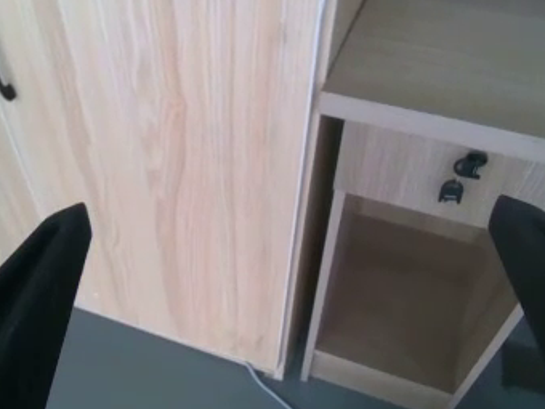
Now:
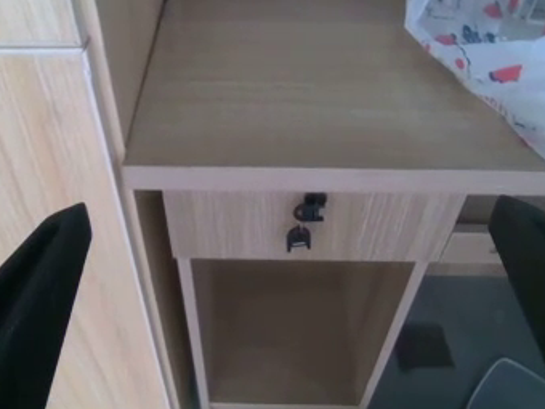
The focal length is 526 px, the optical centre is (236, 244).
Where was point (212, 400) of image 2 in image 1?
[317, 347]
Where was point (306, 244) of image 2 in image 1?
[457, 199]
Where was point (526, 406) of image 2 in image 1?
out of view
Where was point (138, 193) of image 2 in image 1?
[323, 118]
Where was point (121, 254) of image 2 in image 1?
[292, 171]
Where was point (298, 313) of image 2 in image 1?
[416, 298]
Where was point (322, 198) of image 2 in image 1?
[484, 158]
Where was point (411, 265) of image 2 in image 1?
out of view
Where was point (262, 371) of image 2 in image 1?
[368, 337]
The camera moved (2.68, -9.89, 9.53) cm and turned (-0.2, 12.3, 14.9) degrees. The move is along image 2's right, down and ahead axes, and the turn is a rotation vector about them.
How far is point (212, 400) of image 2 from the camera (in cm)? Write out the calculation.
Same point in image 1: (317, 347)
Lens distortion: small
Corrected for the turn = (317, 347) rotated by (0.2, -12.3, -14.9) degrees = (228, 334)
Shift in y = 334 - 400 = -66 px
Pixels from centre = 334 - 244 = 90 px
Depth = (focal length · move down - pixels from centre · move ahead) / shift = (526 · (-9.89) - 90 · 9.53) / (-66) = (-5202.14 - 857.7) / (-66) = -6059.84 / (-66) = 91.8 cm
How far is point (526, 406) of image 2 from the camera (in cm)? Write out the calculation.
Same point in image 1: out of view, so can't triangulate
Depth by eye ≈ 103.5 cm
